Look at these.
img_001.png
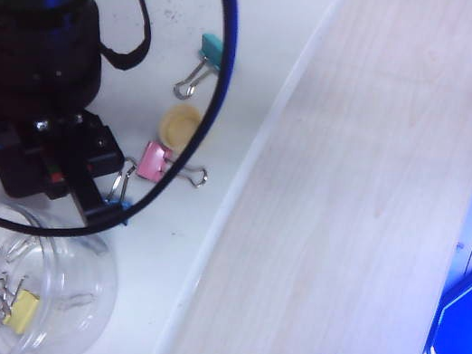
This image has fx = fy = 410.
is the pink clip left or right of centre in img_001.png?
left

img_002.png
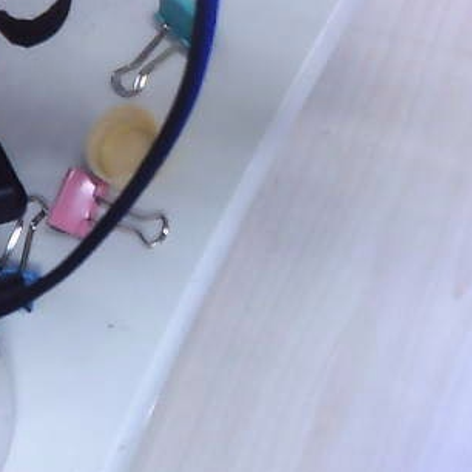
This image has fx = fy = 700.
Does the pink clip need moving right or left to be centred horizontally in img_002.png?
right

